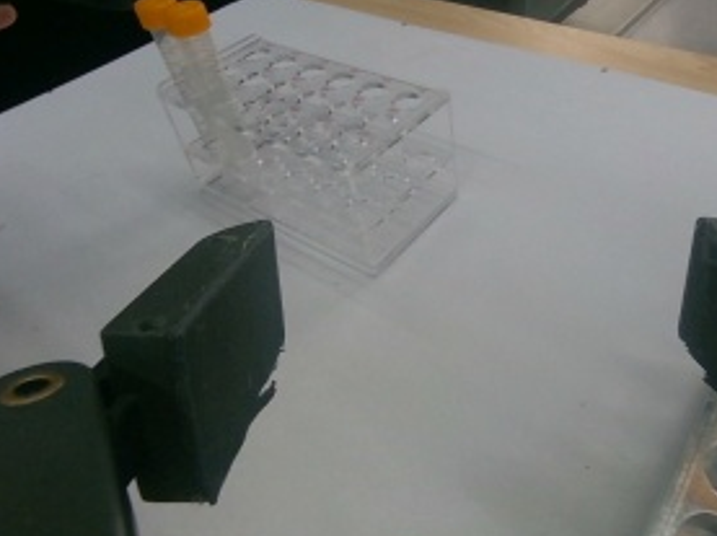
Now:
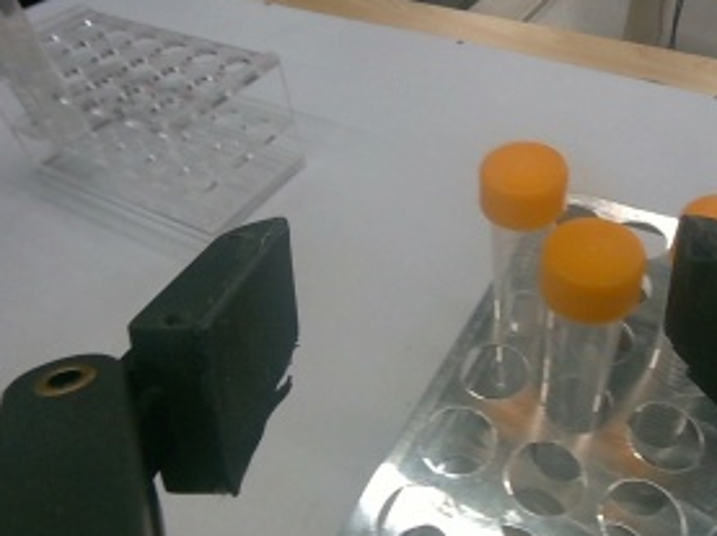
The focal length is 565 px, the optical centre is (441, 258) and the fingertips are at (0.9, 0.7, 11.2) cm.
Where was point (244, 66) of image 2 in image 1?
[414, 101]
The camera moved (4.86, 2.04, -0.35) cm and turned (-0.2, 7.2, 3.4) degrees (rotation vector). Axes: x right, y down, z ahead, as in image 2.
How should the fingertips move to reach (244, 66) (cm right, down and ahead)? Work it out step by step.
In image 1: (414, 101)
Lens distortion: small
With the camera's turn undone = (414, 101) rotated by (0.2, -7.2, -3.4) degrees = (332, 101)
Parallax in x = 332 − 244 = 88 px
Pixels from centre = 332 − 441 = -109 px
Depth = (focal length × move right − pixels from centre × move ahead) ÷ parallax = (565 × 4.86 − (-109) × (-0.35)) ÷ 88 = (2745.9 − 38.15) ÷ 88 = 2707.75 ÷ 88 = 30.8 cm
Right of the camera = (x − centre x) × depth ÷ focal length = (244 − 441) × 30.8 ÷ 565 = -10.7 cm
Down from the camera = (y − centre y) × depth ÷ focal length = (66 − 258) × 30.8 ÷ 565 = -10.5 cm
Offset = (right, down, depth) − fingertips = (-10.7, -10.5, 30.8) − (0.9, 0.7, 11.2) = (-11.6, -11.2, 19.6) cm
Between the fingers? no
